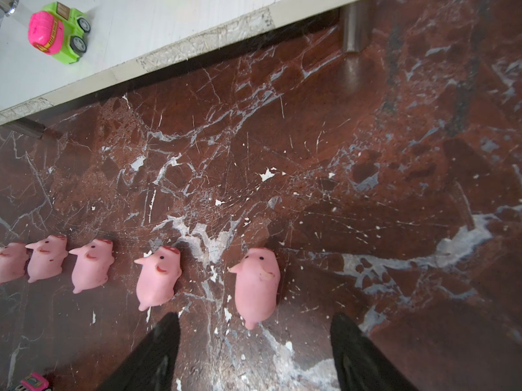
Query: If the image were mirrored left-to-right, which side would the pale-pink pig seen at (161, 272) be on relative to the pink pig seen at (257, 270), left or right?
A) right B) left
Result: A)
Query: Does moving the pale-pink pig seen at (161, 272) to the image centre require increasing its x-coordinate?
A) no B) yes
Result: B)
